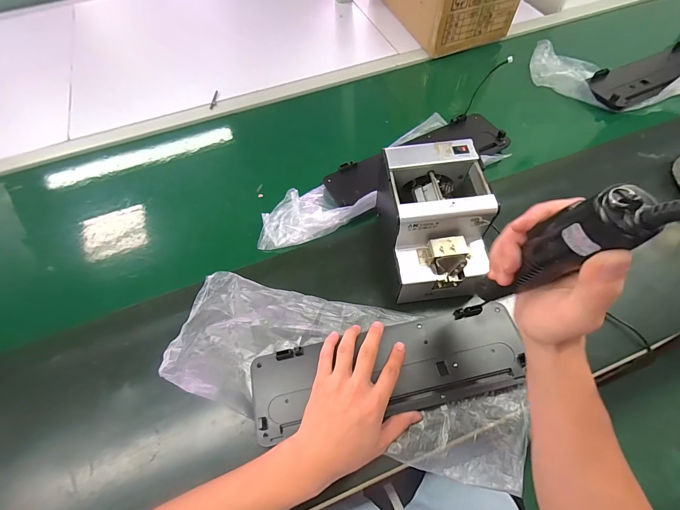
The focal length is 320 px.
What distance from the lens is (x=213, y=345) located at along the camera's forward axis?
0.453 metres

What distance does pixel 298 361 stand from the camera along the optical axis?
44.4 cm

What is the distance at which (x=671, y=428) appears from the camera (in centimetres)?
92.7

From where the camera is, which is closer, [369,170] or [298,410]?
[298,410]

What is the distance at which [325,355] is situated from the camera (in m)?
0.419

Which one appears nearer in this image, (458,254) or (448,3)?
(458,254)

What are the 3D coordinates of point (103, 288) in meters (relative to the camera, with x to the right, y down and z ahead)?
(-0.952, 0.135, 1.303)

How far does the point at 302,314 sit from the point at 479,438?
0.279 meters

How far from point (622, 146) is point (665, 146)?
6.5 centimetres

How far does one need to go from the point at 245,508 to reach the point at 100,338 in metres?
0.317

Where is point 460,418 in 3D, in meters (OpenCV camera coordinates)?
(0.153, 0.207, 0.407)

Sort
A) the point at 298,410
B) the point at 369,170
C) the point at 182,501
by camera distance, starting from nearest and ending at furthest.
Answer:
the point at 182,501 < the point at 298,410 < the point at 369,170

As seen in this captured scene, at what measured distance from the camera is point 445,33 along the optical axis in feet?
2.415

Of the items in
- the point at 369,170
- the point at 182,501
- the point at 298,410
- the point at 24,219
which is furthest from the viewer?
the point at 24,219

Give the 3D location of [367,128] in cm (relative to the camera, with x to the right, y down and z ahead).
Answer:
(11.0, -50.1, 128.1)

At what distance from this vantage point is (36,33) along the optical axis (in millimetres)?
973

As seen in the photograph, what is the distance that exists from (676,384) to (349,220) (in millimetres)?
1149

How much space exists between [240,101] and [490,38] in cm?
62.5

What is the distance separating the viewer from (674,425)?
0.927 metres

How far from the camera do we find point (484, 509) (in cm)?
46.9

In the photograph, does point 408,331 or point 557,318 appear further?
point 408,331

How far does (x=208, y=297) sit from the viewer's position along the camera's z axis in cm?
47.1

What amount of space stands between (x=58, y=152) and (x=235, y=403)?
67.1 centimetres
